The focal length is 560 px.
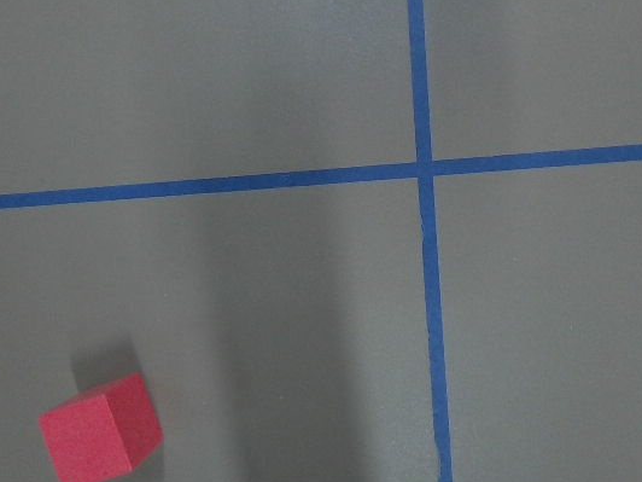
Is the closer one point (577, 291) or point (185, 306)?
point (577, 291)

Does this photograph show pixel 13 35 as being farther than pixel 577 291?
Yes

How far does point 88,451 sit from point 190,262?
13.2 cm

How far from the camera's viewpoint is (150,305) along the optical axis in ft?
1.289

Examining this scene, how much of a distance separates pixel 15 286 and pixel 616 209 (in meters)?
0.414

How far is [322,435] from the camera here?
384mm

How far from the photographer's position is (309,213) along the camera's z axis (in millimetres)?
375

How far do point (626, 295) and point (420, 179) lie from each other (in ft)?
0.492

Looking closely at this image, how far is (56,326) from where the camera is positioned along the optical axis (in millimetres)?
403

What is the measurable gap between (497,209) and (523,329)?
0.261 feet

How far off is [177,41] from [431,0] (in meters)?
0.172

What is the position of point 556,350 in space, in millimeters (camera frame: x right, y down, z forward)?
(153, 71, 360)

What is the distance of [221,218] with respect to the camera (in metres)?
0.383

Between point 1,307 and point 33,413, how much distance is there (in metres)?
0.080

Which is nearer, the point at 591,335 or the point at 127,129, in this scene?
the point at 591,335

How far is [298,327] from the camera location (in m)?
0.381

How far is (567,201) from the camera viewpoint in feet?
1.158

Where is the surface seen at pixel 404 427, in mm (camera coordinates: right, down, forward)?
(56, 124, 376)

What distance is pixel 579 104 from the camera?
348 millimetres

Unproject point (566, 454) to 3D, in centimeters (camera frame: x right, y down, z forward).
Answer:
(16.0, 13.9, 36.4)

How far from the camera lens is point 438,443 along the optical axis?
0.374m
